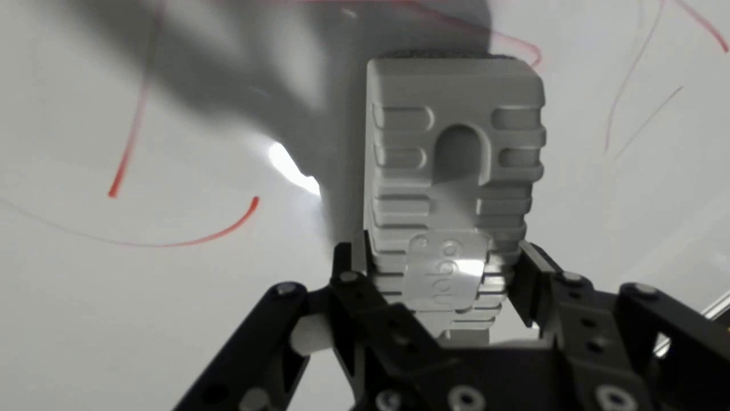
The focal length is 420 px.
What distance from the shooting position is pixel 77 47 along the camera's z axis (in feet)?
0.436

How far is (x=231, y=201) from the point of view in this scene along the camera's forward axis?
0.185 m

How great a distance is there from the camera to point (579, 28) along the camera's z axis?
0.167 metres

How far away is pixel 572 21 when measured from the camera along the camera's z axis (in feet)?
0.542

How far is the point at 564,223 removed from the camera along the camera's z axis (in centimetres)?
23.9

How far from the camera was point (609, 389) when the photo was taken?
0.250 feet

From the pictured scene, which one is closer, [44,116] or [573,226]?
[44,116]

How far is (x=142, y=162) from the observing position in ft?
0.542

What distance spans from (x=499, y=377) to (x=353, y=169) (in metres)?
0.117

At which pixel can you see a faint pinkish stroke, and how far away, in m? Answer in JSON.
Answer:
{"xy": [624, 84], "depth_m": 0.188}

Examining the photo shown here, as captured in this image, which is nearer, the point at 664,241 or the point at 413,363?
the point at 413,363

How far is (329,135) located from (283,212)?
0.045m

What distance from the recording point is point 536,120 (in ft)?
0.429

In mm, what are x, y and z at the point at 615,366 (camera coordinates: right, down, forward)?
(49, 32, 83)

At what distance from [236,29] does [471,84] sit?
8.1 centimetres

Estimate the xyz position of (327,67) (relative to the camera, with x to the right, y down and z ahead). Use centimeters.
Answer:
(-1.5, -5.3, 15.6)

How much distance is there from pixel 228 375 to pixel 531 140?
0.108m

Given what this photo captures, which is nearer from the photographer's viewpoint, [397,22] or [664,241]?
[397,22]
